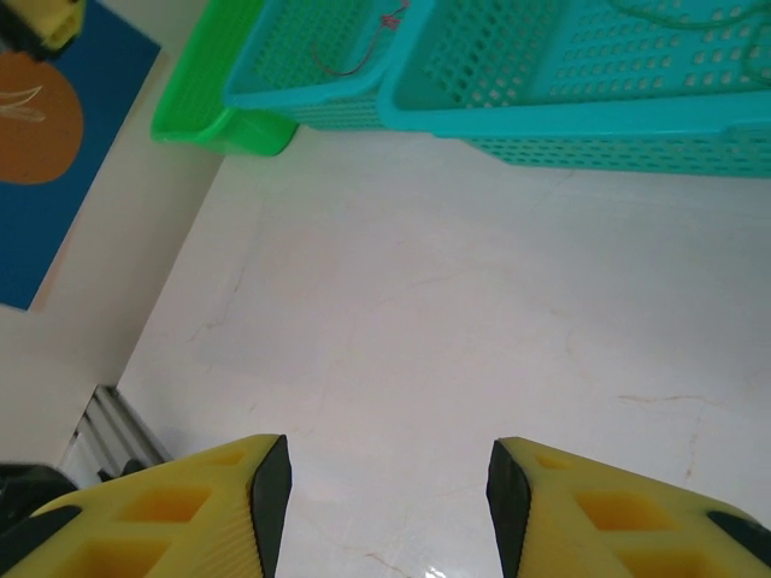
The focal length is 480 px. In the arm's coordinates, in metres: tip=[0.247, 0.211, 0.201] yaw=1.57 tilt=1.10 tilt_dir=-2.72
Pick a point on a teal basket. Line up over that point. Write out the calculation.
Teal basket: at (608, 84)
Going straight down, the gripper lands at: (636, 505)
Gap right in the picture ~ 0.042 m (as if seen from straight overhead; perspective puts the point's pixel left of the landing spot)
Gap up in the picture ~ 0.253 m
Picture right, in the arm's axes = (cos(yaw), sin(yaw)) = (cos(1.57), sin(1.57)) = (0.001, 1.000)
Picture up, in the arm's axes = (-sin(yaw), cos(yaw)) = (-1.000, 0.001)
Move = gap right * picture right + gap up * picture up = 0.042 * (0.001, 1.000) + 0.253 * (-1.000, 0.001) = (-0.253, 0.042) m
New position = tip + move = (0.247, 0.211) + (-0.253, 0.042) = (-0.006, 0.253) m
Length of the move = sqrt((-0.253)**2 + 0.042**2) = 0.256 m
Lined up already (within 0.02 m)? 0.256 >= 0.02, so no
